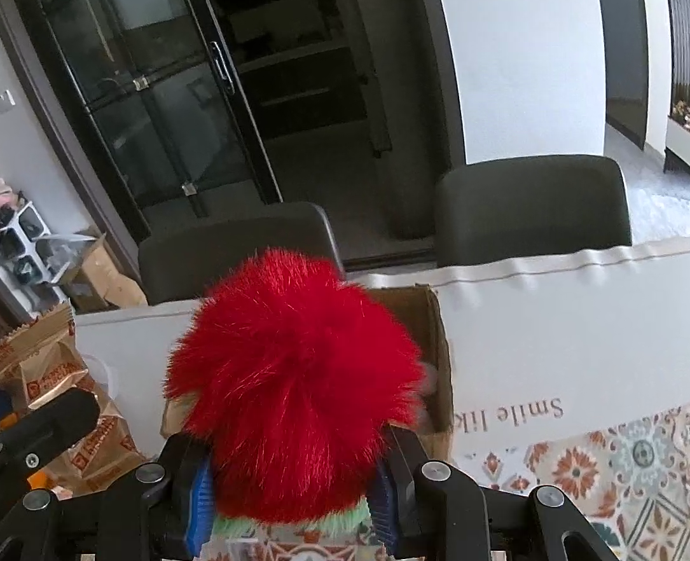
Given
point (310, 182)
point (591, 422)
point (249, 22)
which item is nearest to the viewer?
point (591, 422)

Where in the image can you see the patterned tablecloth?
(666, 469)

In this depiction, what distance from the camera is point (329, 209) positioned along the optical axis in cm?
222.0

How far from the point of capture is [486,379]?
430 mm

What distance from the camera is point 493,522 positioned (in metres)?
0.07

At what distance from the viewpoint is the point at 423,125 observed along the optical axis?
147.4cm

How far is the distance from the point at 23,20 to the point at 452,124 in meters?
1.75

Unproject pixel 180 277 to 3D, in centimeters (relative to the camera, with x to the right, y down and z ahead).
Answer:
(-29.1, -0.7, 65.3)

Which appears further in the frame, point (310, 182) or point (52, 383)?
point (310, 182)

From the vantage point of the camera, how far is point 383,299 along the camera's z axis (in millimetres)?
357

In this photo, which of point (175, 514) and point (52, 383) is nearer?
point (175, 514)

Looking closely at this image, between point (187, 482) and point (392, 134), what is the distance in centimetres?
160.2

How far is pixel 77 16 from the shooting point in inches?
38.97

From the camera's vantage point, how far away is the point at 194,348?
93 millimetres

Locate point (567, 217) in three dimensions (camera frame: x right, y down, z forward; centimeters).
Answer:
(37.7, -10.7, 57.8)

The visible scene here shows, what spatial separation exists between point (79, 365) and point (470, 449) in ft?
1.22

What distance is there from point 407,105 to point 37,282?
1850 mm

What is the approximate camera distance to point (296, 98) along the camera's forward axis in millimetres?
2936

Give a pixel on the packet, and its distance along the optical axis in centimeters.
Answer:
(55, 374), 11.6 centimeters
